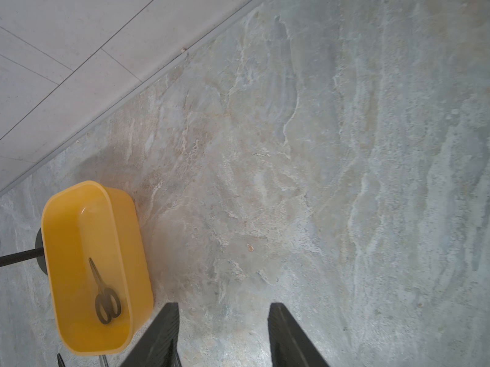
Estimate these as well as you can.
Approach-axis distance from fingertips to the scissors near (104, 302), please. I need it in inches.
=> 7.9 in
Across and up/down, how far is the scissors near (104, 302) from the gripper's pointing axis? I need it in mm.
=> 226 mm left, 257 mm down
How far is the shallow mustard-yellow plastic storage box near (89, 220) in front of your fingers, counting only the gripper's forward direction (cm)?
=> 28.2 cm
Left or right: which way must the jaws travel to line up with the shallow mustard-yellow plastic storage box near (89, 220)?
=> left
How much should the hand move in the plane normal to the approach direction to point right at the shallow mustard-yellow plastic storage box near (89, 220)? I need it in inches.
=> 10.5 in left, 5.5 in down
